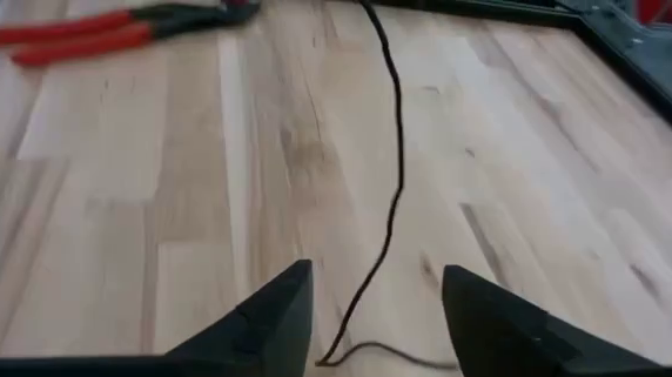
### Work out where to send the fingers, relative to themselves, to reach the pliers @ (120, 29).
(a) left: 21 centimetres, up: 9 centimetres, forward: 28 centimetres (b) left: 21 centimetres, down: 9 centimetres, forward: 28 centimetres (c) right: 21 centimetres, up: 9 centimetres, forward: 28 centimetres (d) right: 21 centimetres, down: 9 centimetres, forward: 28 centimetres
a

